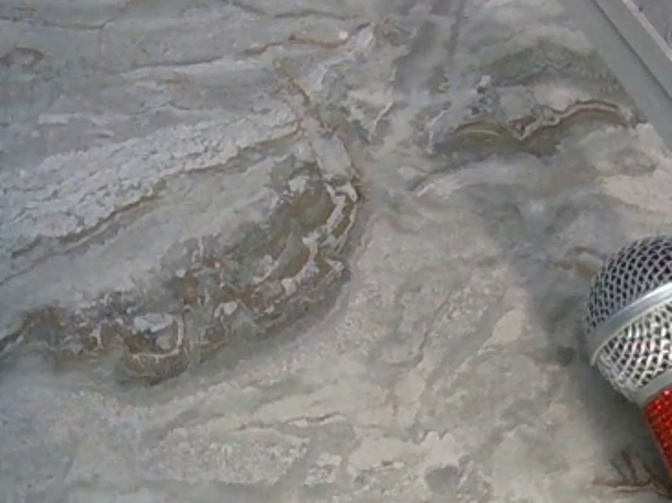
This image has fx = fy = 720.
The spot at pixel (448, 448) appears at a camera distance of 20.4 cm.
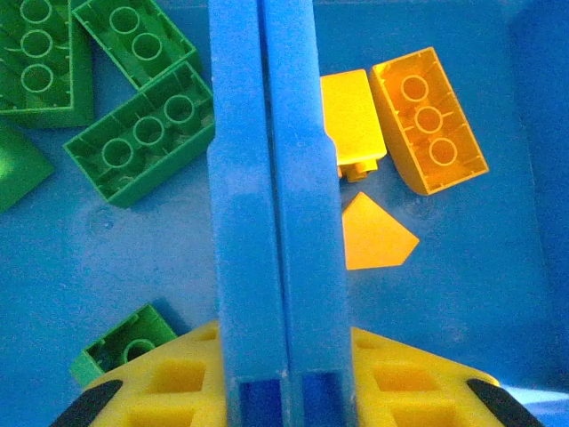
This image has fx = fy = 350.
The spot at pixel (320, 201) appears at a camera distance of 6.0 cm.
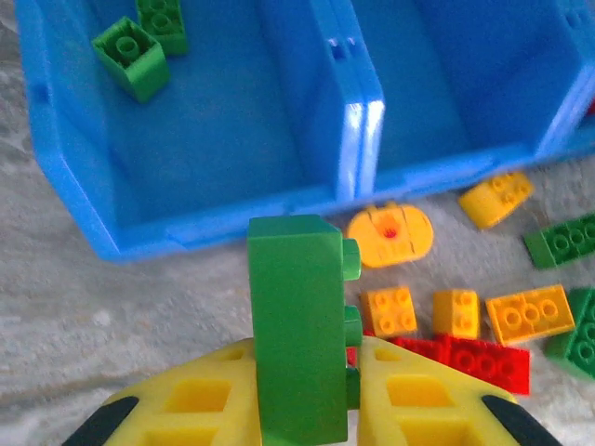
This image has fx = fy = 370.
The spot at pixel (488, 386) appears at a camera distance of 6.5 cm.
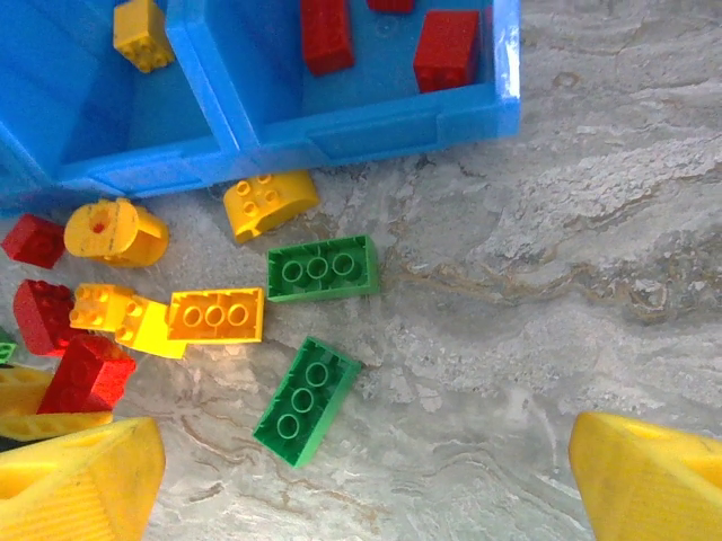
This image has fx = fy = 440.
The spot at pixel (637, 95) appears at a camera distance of 25.2 cm.
